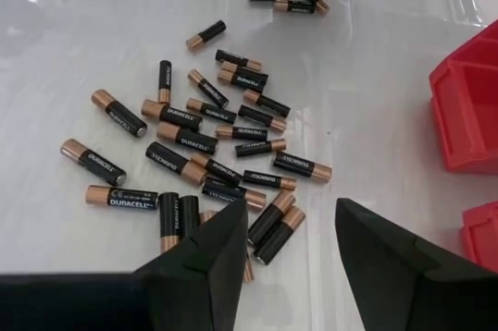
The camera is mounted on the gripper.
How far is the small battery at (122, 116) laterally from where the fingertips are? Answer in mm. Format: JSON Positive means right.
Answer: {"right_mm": -123}
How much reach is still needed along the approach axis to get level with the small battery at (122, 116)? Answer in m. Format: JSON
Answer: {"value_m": 0.14}
